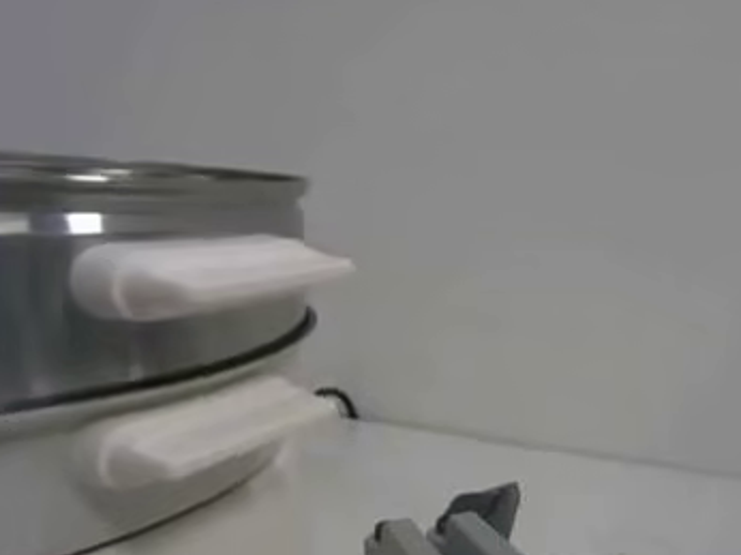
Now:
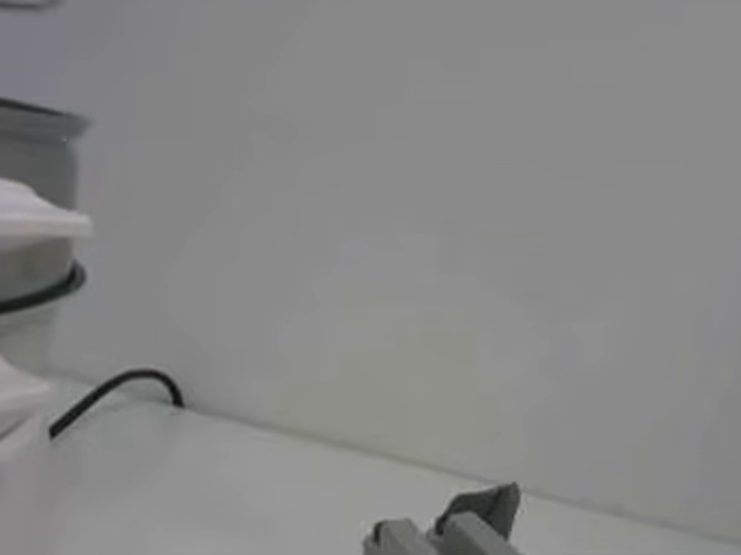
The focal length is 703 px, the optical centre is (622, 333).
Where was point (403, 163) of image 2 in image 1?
[532, 178]
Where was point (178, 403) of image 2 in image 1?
[353, 415]
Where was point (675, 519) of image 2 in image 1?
out of view
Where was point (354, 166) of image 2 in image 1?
[488, 185]
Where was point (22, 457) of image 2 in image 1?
[290, 466]
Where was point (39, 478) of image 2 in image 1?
[298, 484]
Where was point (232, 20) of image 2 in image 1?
[368, 68]
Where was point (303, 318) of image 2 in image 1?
[454, 328]
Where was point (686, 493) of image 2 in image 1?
out of view
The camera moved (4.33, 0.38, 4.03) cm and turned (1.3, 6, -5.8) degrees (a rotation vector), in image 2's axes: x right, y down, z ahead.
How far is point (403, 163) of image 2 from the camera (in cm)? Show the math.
In image 1: (532, 178)
Lens distortion: small
With the camera's turn undone = (532, 178) rotated by (-1.3, -6, 5.8) degrees = (472, 180)
Shift in x = 472 − 403 = 69 px
Pixels from centre = 472 − 622 = -150 px
Depth = (focal length × move right − pixels from centre × move ahead) ÷ shift = (703 × 4.33 − (-150) × 4.03) ÷ 69 = (3043.99 − (-604.5)) ÷ 69 = 3648.49 ÷ 69 = 52.9 cm
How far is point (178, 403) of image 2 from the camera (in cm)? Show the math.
In image 1: (353, 415)
Lens distortion: small
With the camera's turn undone = (353, 415) rotated by (-1.3, -6, 5.8) degrees = (256, 403)
Shift in x = 256 − 178 = 78 px
Pixels from centre = 256 − 622 = -366 px
Depth = (focal length × move right − pixels from centre × move ahead) ÷ shift = (703 × 4.33 − (-366) × 4.03) ÷ 78 = (3043.99 − (-1474.98)) ÷ 78 = 4518.97 ÷ 78 = 57.9 cm
